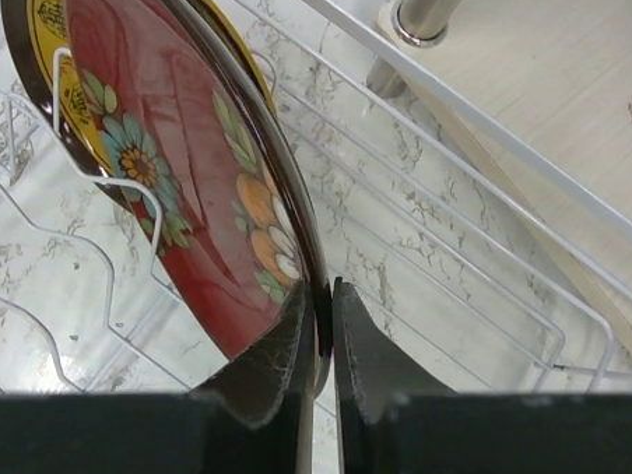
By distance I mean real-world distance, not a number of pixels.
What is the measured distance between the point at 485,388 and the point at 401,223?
0.347 feet

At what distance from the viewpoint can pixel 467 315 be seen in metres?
0.32

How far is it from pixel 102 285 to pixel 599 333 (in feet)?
0.95

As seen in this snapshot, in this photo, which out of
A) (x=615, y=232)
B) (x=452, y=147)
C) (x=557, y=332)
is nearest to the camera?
(x=615, y=232)

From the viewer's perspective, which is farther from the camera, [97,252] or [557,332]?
[557,332]

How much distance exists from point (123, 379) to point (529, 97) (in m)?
0.26

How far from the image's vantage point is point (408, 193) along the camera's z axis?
330 millimetres

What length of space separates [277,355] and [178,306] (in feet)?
0.70

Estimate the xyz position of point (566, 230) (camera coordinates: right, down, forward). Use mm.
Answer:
(125, -4, 267)

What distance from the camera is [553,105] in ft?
0.92

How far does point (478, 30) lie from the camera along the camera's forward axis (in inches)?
11.22

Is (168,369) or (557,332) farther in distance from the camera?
(557,332)

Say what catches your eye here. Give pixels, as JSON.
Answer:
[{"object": "red bowl", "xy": [182, 176]}]

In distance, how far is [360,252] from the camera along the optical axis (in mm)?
317

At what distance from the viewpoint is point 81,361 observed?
0.931 ft

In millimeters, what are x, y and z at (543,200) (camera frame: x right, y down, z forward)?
(113, -18, 269)

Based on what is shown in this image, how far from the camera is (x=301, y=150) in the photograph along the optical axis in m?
0.33

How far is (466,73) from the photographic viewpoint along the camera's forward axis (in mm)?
278
